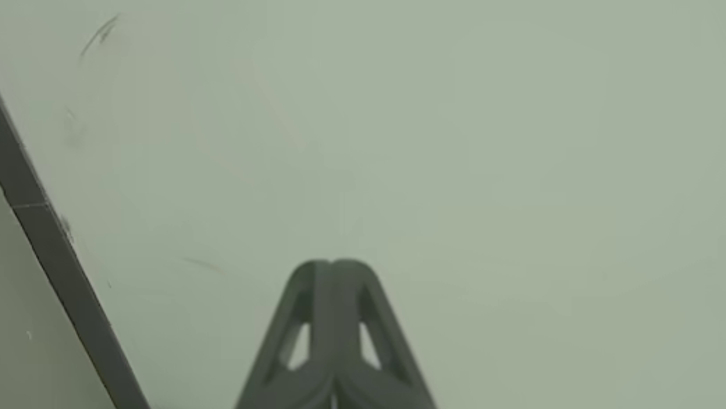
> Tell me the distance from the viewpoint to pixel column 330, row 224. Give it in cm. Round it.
66 cm
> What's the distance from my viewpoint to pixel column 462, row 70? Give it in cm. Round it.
56 cm
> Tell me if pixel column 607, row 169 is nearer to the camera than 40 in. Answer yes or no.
yes
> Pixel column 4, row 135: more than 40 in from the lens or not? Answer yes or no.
no
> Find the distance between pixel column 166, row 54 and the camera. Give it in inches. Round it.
23 in
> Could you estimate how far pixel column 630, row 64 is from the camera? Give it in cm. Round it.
53 cm
